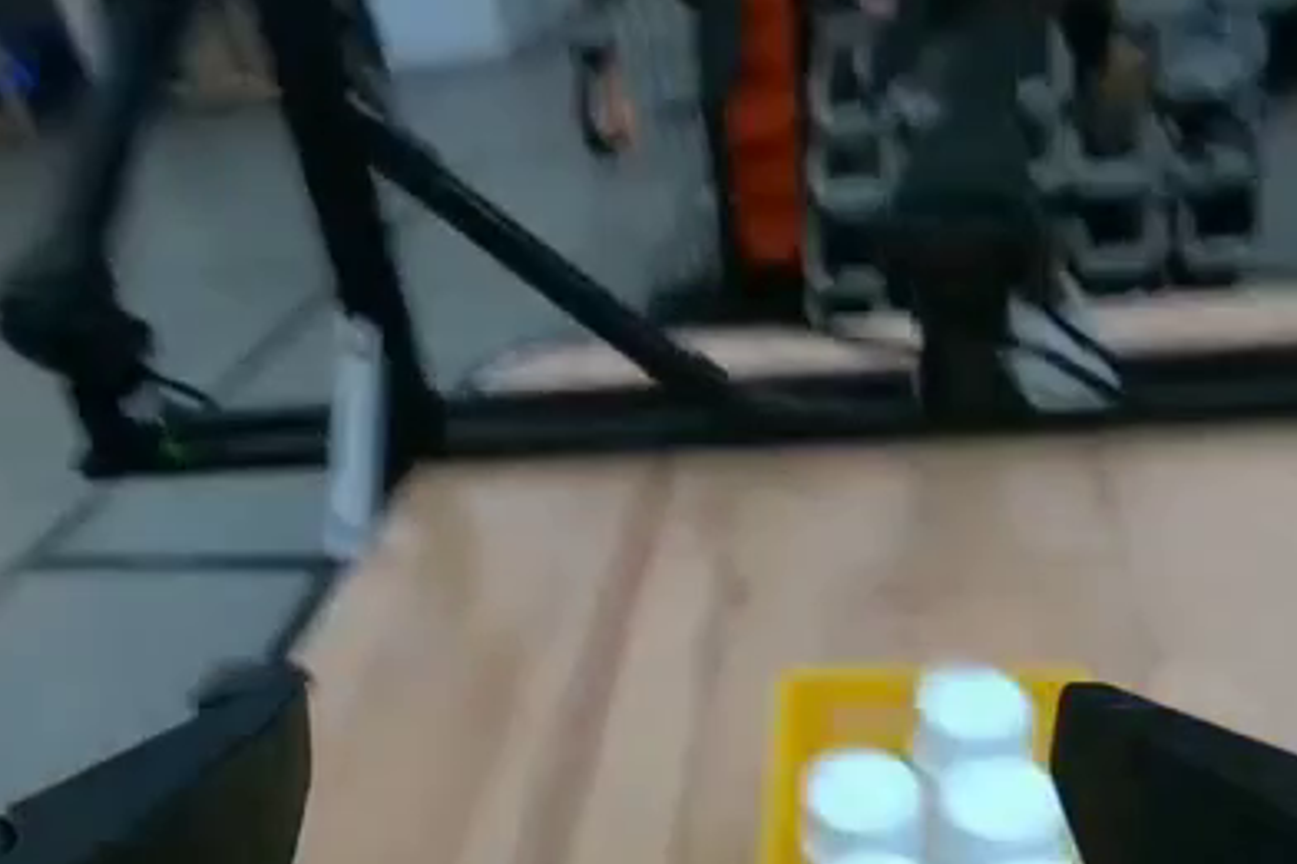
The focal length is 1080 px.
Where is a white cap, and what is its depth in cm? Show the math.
Pixel: (858, 782)
Opposite edges: (805, 806), (921, 806)
Size in pixels = 921 - 805 = 116 px
Real size: about 3.5 cm
Depth = focal length * real size / size in pixels = 1080 * 3.5 / 116 = 32.6 cm
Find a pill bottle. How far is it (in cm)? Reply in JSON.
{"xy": [1000, 802], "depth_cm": 32.5}
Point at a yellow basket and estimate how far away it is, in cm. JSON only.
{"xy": [845, 706], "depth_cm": 40.6}
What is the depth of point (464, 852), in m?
0.44
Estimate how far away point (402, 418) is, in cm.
72.1
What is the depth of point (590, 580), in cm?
58.6
